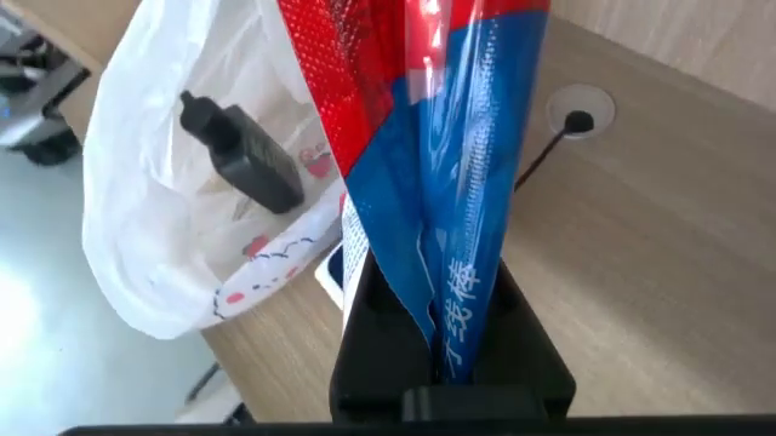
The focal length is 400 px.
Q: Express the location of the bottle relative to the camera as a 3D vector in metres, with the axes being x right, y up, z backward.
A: [-0.113, 0.043, -0.338]
